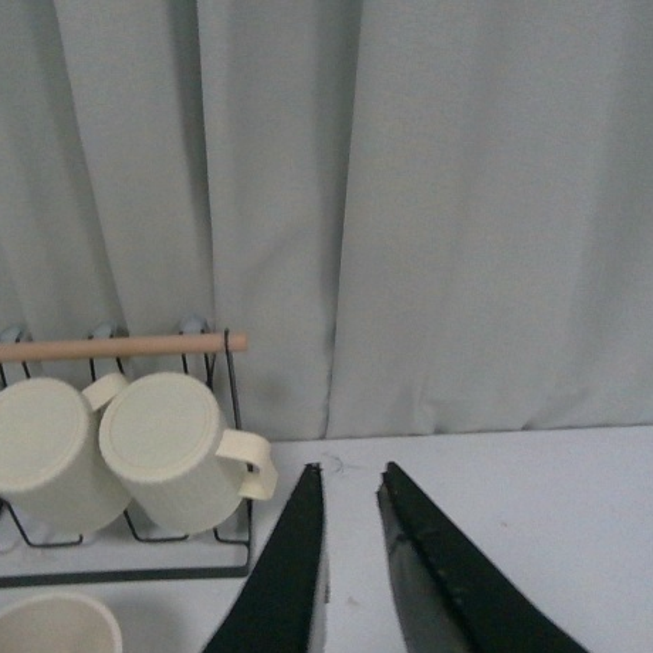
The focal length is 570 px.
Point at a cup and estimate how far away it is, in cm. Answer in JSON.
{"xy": [165, 439], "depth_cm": 33.6}
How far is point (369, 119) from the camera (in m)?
0.359
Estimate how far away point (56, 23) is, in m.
0.334
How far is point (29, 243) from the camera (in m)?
0.399
